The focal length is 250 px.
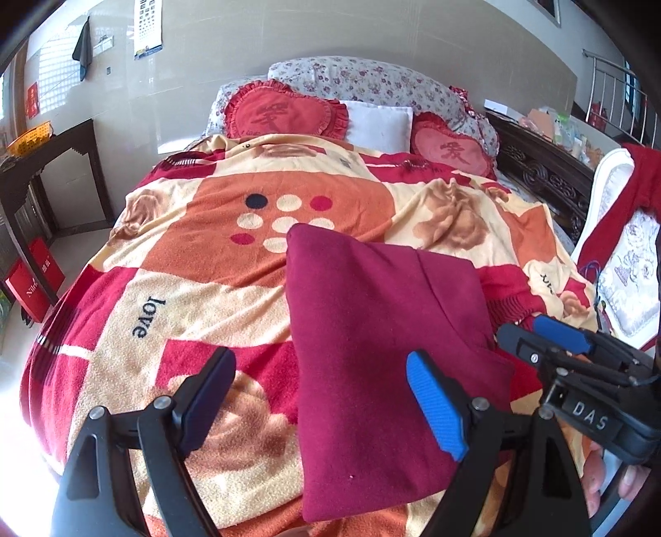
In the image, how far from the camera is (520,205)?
1.714ft

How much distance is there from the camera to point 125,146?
1.029m

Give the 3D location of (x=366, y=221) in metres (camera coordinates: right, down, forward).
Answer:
(0.070, -0.091, 0.364)

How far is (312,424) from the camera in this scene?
146 mm

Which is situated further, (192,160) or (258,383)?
(192,160)

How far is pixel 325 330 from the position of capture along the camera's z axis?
0.593ft

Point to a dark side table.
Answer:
(45, 161)

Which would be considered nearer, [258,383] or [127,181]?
[258,383]

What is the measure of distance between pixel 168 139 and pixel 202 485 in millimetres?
1544

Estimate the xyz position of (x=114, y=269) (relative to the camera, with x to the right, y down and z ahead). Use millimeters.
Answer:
(-277, -17, 259)

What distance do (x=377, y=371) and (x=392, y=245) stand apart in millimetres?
148

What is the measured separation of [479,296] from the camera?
218 mm

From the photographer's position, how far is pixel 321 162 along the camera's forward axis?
44.7cm

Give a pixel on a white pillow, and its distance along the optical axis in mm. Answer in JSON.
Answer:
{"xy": [380, 123], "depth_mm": 754}

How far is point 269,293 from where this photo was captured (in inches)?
11.01

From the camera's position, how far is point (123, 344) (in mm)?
197

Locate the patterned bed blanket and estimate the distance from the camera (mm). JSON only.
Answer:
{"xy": [198, 298], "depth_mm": 261}

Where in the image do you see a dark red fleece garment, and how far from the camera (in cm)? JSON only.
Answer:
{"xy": [372, 338], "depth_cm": 18.3}

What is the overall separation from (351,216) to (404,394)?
10.77 inches

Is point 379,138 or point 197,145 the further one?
point 379,138

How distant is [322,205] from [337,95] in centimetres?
73.8
